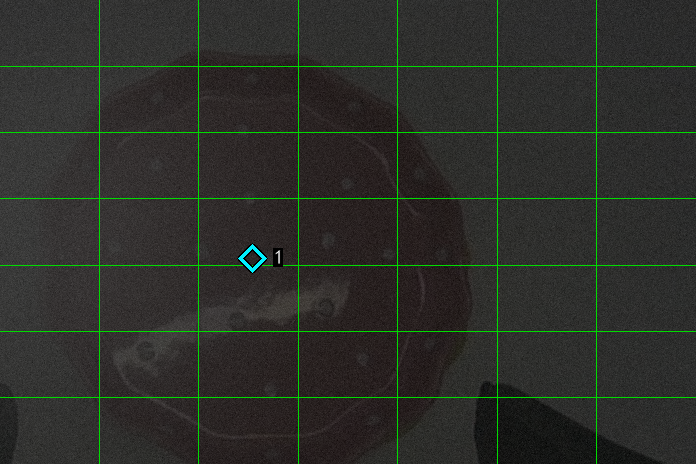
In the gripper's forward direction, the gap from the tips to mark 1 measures 6.2 inches.
